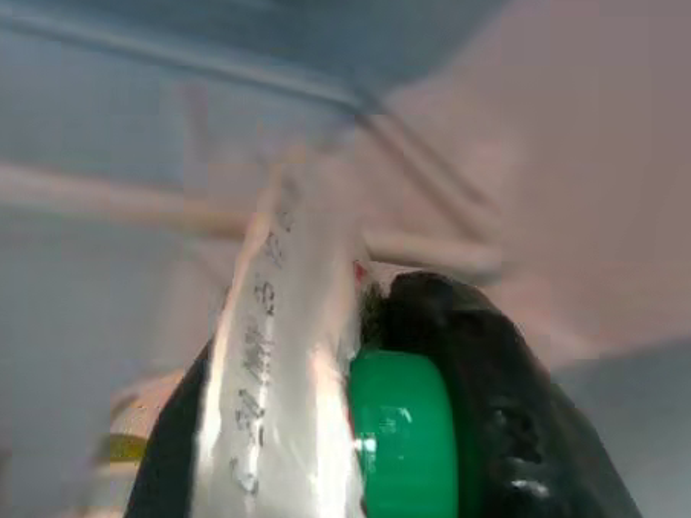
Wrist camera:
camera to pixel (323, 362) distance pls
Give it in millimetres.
about 70 millimetres

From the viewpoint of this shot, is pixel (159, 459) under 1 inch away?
no

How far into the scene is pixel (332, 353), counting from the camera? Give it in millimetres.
about 72 millimetres

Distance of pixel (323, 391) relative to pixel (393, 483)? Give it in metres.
about 0.012 metres

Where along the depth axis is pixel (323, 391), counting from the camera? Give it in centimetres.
about 6.7 centimetres

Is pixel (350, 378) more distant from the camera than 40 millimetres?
yes

